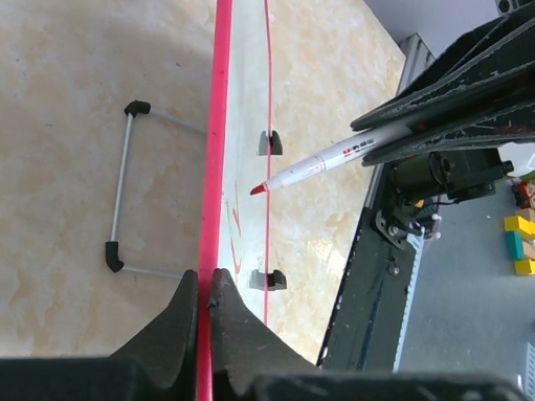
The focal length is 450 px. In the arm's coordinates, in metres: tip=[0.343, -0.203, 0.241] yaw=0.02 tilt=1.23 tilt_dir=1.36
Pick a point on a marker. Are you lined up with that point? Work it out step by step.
Marker: at (342, 153)
Where the gripper would land if lowered vertically: (39, 321)
Error right in the picture ≈ 0.071 m
Error up in the picture ≈ 0.064 m
Picture right, in the arm's axes = (cos(yaw), sin(yaw)) = (cos(0.02), sin(0.02)) = (1.000, 0.020)
Picture up, in the arm's axes = (-sin(yaw), cos(yaw)) = (-0.020, 1.000)
Move = error right · picture right + error up · picture up = 0.071 · (1.000, 0.020) + 0.064 · (-0.020, 1.000) = (0.070, 0.065) m
Goal = tip + move = (0.343, -0.203) + (0.070, 0.065) = (0.413, -0.138) m
Distance to move = √(0.070² + 0.065²) = 0.096 m
Lined up (within 0.02 m)? 0.096 ≥ 0.02, so no
